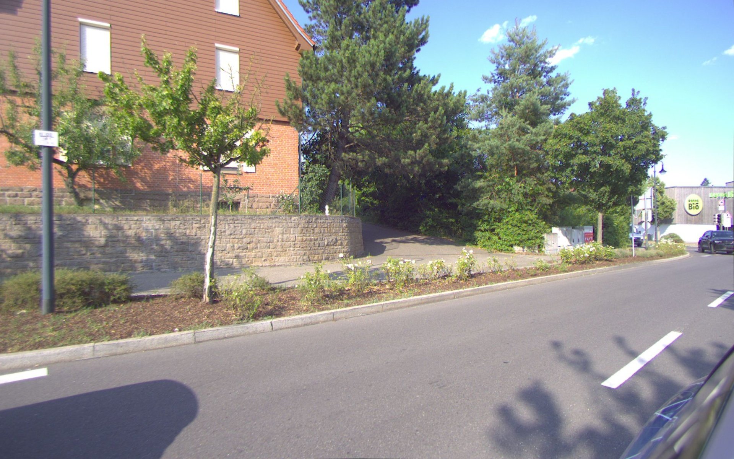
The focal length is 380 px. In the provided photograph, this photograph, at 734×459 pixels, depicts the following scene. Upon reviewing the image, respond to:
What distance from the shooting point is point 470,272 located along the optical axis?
9832 mm

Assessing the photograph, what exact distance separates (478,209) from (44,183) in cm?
1839

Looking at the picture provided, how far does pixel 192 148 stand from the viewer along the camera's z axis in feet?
19.3

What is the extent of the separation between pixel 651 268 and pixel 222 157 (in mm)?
15622

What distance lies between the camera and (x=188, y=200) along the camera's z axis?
14.2 m

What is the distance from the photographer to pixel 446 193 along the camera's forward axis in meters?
27.0

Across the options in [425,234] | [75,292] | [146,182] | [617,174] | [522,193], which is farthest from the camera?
[425,234]

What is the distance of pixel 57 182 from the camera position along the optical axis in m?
12.6

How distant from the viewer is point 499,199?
63.7ft

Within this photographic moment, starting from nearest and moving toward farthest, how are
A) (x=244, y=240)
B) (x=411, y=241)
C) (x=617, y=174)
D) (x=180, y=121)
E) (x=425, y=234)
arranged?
(x=180, y=121) → (x=244, y=240) → (x=617, y=174) → (x=411, y=241) → (x=425, y=234)

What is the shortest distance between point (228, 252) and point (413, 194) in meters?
18.0

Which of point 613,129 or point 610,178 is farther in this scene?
point 610,178

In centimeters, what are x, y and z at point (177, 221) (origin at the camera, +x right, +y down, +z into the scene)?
(-557, -12, 1146)

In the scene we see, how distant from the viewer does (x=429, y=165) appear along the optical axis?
16854 mm

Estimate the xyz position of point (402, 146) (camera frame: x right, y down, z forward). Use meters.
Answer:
(1.81, -3.35, 16.83)

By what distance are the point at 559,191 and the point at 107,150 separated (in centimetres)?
2106

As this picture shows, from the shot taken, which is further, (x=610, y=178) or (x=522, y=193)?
(x=522, y=193)

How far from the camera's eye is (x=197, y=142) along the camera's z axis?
591 cm

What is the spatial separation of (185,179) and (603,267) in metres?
15.5

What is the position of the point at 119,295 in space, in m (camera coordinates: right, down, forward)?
(-3.84, 1.06, 6.01)

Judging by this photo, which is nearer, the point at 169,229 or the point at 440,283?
the point at 440,283

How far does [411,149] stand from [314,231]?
5.32 meters

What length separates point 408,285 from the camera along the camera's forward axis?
8302 millimetres
